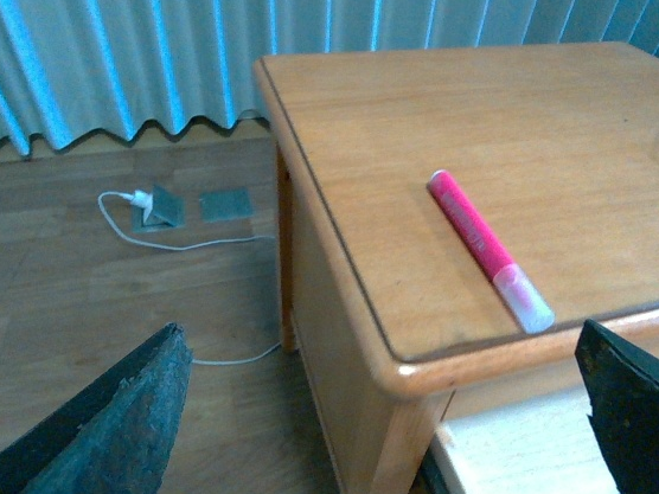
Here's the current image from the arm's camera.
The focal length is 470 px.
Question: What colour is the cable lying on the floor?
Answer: The cable on the floor is white.

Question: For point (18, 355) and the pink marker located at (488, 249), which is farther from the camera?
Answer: point (18, 355)

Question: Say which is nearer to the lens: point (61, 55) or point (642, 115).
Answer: point (642, 115)

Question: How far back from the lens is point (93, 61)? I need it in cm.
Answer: 126.4

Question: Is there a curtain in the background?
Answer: Yes, there is.

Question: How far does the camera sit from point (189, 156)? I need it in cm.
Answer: 141.1

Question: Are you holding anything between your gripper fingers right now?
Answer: No, there is nothing gripped between my fingers.

